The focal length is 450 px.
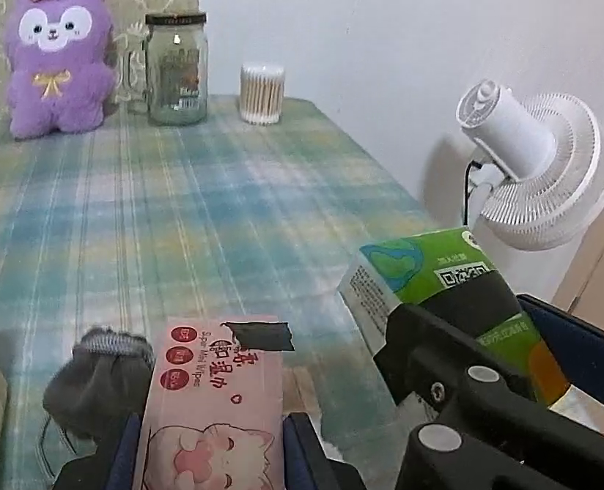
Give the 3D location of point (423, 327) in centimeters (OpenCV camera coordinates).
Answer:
(3.3, 2.1, 11.6)

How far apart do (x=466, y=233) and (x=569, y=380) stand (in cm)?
6.2

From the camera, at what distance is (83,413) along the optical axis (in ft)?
0.541

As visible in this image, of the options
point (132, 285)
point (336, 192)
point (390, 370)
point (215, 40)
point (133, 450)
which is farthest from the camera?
point (215, 40)

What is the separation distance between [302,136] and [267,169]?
115mm

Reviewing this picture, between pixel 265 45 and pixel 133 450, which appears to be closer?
pixel 133 450

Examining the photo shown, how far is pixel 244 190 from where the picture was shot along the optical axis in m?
0.402

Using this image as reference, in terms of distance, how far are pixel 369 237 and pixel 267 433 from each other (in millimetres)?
267

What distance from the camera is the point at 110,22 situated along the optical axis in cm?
48.2

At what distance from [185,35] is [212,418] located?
1.543 ft

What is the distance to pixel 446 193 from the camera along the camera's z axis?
90.4 cm

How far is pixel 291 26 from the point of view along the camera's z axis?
0.618 meters

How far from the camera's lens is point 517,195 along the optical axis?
67.6 centimetres

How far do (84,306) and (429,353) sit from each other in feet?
0.729

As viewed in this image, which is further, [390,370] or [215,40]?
[215,40]

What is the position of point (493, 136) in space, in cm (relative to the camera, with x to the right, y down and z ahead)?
(29.3, -16.7, 62.6)

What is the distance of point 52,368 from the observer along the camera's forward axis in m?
0.212

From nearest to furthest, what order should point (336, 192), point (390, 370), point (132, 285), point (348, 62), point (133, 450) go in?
point (133, 450), point (390, 370), point (132, 285), point (336, 192), point (348, 62)

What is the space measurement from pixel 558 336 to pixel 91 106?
20.77 inches

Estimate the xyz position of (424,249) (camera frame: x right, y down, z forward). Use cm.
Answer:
(4.0, 0.1, 14.2)

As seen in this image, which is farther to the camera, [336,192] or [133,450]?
[336,192]

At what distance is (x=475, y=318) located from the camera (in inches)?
4.98

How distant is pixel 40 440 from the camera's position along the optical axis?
17.4cm
